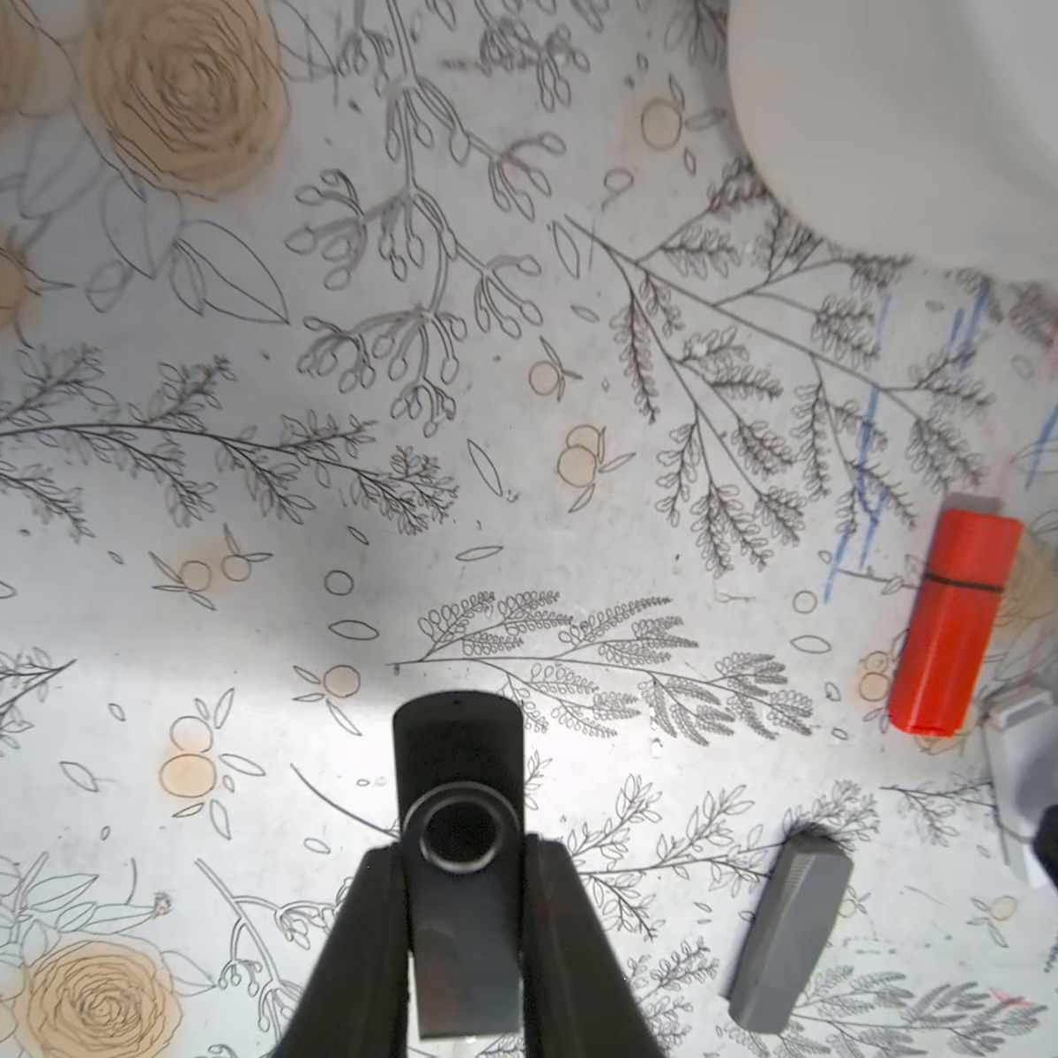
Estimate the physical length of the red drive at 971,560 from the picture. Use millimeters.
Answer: About 55 millimeters.
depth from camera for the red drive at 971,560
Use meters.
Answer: 0.145 meters from the camera.
